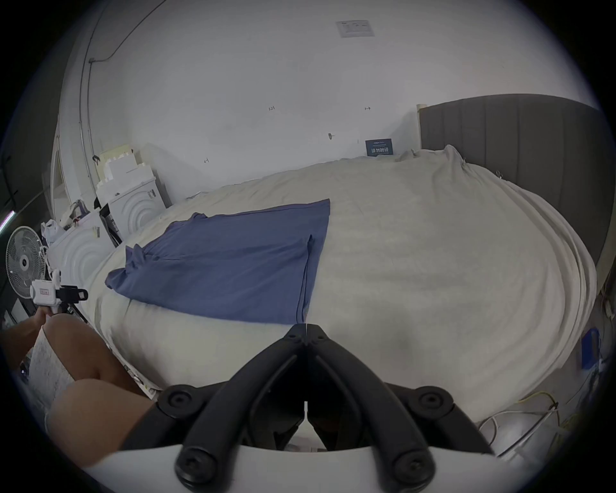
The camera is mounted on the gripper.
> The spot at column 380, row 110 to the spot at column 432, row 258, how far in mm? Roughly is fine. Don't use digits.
One thousand one hundred thirty-eight millimetres.
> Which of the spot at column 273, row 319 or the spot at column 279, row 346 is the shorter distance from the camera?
The spot at column 279, row 346.
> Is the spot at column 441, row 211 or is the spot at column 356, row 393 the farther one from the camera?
The spot at column 441, row 211.
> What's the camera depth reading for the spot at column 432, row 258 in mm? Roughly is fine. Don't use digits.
Two hundred thirteen millimetres.
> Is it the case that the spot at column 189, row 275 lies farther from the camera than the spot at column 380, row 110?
Nope.
